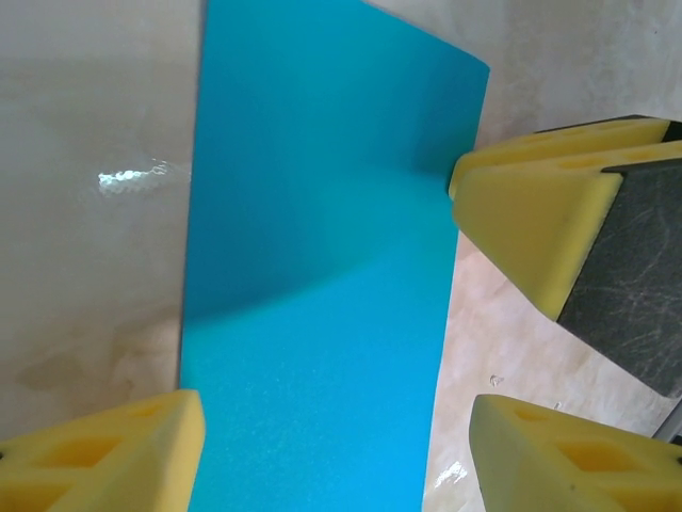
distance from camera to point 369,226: 0.125 m
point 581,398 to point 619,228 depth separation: 0.184 m
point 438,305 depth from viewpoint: 0.152 m
